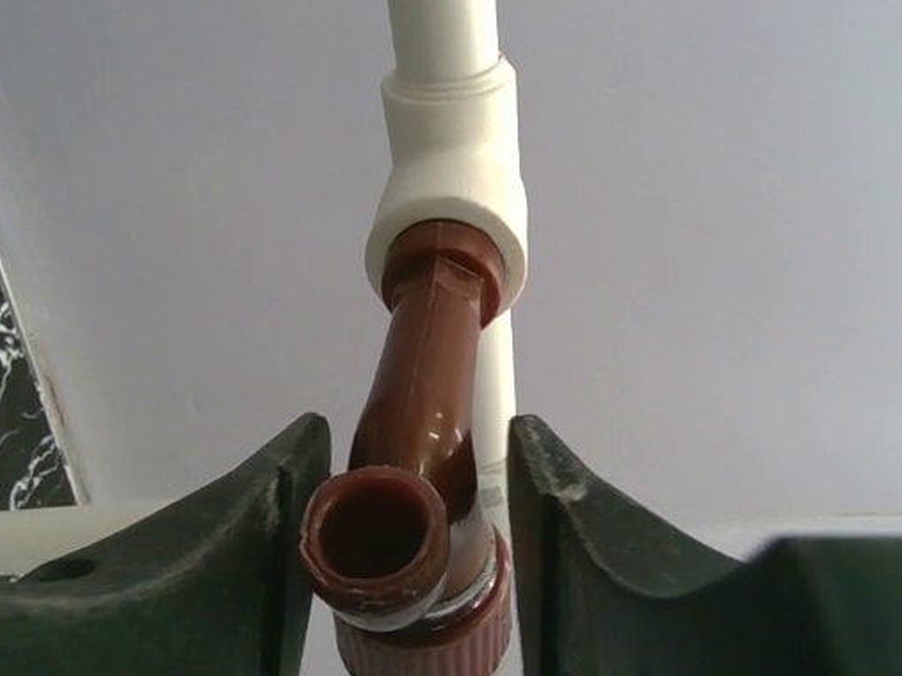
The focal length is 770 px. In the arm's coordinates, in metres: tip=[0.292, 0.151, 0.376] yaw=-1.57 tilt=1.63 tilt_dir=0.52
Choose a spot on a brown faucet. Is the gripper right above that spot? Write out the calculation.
Brown faucet: pixel (433, 346)
Where the gripper would land: left of the image
Offset right in the image ≈ -0.016 m (as if seen from straight overhead; perspective puts the point's pixel right of the landing spot)
Offset up in the image ≈ 0.001 m
Image right, in the arm's axes = (cos(yaw), sin(yaw)) = (cos(-1.57), sin(-1.57)) = (0.001, -1.000)
Image up, in the arm's axes = (-sin(yaw), cos(yaw)) = (1.000, 0.001)
Move = offset right × image right + offset up × image up = -0.016 × (0.001, -1.000) + 0.001 × (1.000, 0.001) = (0.001, 0.016) m
Target = tip + move = (0.292, 0.151) + (0.001, 0.016) = (0.293, 0.167) m
Distance to move = √(0.001² + 0.016²) = 0.016 m
Lined up (within 0.02 m)? 0.016 < 0.02, so yes
